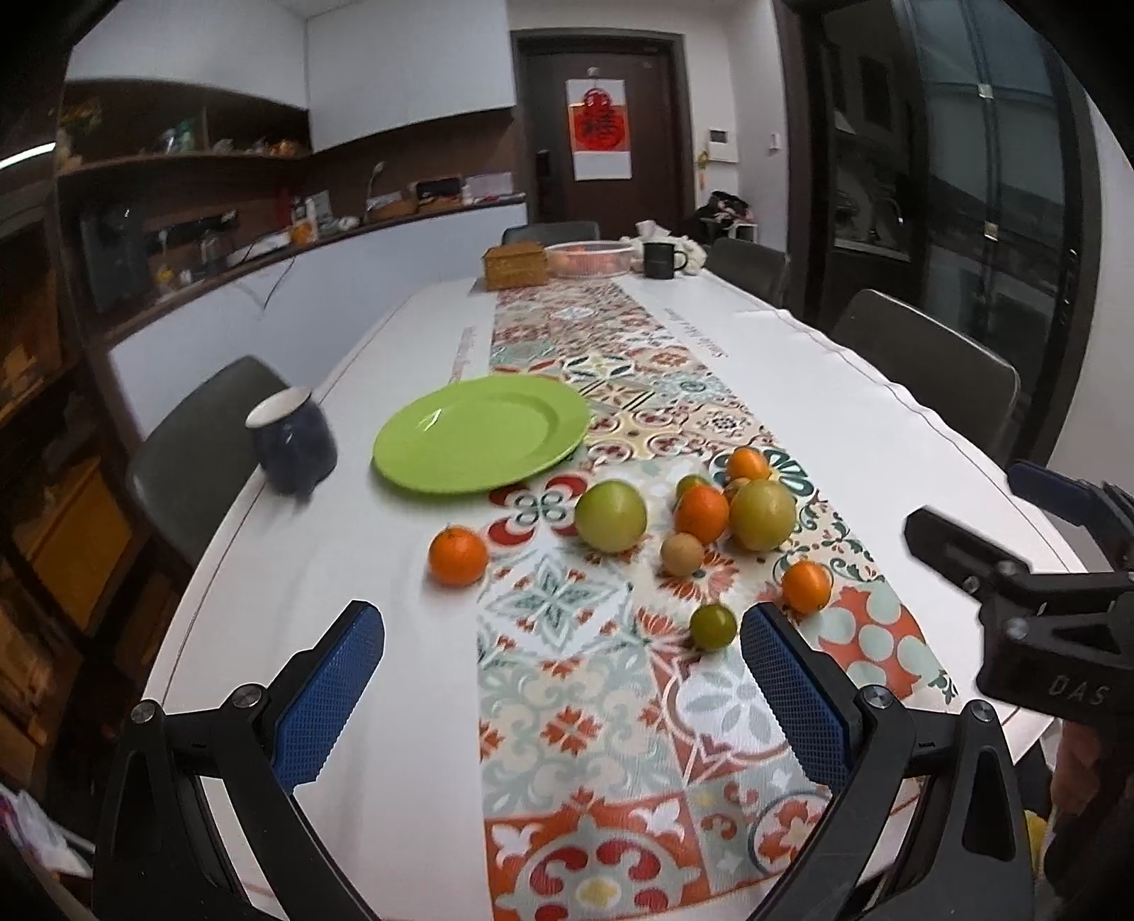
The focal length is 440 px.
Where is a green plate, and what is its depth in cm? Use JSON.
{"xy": [486, 433], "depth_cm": 44.0}
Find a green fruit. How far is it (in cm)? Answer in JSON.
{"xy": [612, 509], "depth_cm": 27.8}
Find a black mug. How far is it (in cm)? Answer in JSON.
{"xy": [293, 443], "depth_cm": 34.7}
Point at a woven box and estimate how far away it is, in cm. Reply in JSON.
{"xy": [517, 263], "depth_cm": 98.9}
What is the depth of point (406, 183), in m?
1.824
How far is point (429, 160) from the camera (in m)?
1.769
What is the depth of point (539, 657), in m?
0.241
